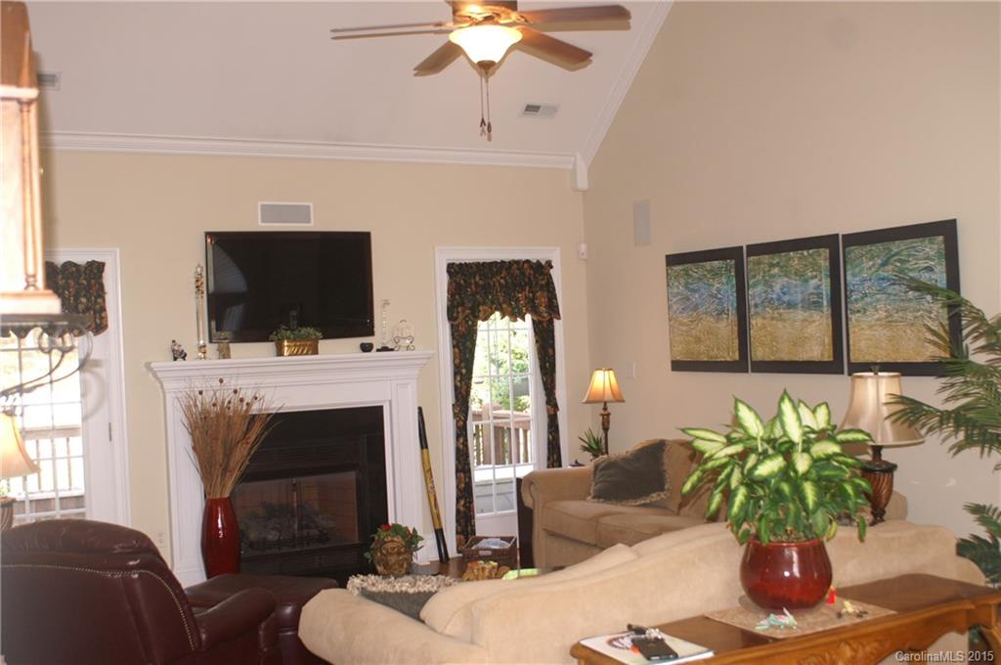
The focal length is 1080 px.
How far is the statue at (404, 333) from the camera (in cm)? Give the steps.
Opposite edges: (404, 319), (404, 351)
Real span ≈ 21.2 cm
Span in pixels = 351 − 319 = 32 px
Distance = focal length × real span ÷ span in pixels = 1080 × 21.2 ÷ 32 = 715.5 cm
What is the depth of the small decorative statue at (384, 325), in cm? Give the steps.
Opposite edges: (381, 299), (385, 351)
Real span ≈ 34.2 cm
Span in pixels = √((385 − 381)² + (351 − 299)²) = 52 px
Distance = focal length × real span ÷ span in pixels = 1080 × 34.2 ÷ 52 = 710.3 cm
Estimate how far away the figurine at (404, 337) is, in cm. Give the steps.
Opposite edges: (404, 319), (404, 351)
Real span ≈ 21.2 cm
Span in pixels = 351 − 319 = 32 px
Distance = focal length × real span ÷ span in pixels = 1080 × 21.2 ÷ 32 = 715.5 cm
